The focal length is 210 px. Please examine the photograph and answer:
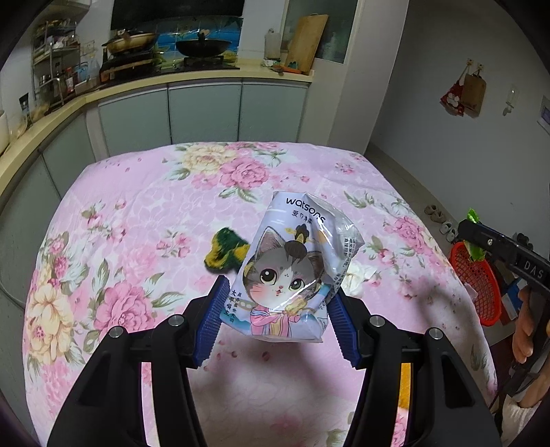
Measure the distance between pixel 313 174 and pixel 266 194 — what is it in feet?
0.340

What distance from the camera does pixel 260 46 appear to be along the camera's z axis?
109.8 cm

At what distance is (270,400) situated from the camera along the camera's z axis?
0.448ft

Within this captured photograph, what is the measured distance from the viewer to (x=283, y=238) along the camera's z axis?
96 millimetres

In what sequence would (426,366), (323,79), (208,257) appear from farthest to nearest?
(323,79) > (208,257) > (426,366)

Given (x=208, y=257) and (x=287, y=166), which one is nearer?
(x=208, y=257)

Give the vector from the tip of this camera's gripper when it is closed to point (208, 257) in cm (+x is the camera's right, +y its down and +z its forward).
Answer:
(-6.5, -0.6, 7.2)

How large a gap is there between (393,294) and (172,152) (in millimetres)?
416

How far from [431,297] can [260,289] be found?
0.267 meters

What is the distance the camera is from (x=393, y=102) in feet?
5.760

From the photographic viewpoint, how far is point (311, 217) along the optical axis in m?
0.095

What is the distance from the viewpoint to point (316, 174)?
0.359m

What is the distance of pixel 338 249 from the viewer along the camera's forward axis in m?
0.090

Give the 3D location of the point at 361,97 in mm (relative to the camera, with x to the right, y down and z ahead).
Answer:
(434, -649, 843)

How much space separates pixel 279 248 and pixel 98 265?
22.9cm

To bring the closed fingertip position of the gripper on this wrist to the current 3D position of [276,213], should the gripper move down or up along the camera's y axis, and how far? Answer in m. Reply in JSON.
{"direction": "up", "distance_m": 0.042}

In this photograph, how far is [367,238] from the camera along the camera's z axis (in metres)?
0.280

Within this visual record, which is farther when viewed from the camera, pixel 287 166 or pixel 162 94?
pixel 162 94

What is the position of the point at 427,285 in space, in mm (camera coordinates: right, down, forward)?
(218, 81, 235)

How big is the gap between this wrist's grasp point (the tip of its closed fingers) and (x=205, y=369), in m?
0.106

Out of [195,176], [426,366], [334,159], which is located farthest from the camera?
[334,159]

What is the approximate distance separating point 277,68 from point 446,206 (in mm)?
1909

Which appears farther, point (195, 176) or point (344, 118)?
point (344, 118)

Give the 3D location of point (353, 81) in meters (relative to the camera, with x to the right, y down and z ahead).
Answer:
(0.370, -0.686, 0.762)

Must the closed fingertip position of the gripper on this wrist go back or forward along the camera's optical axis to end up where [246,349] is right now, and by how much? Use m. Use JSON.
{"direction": "forward", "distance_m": 0.036}

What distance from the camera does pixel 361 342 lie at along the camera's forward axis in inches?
2.54

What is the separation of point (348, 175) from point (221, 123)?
2.786 ft
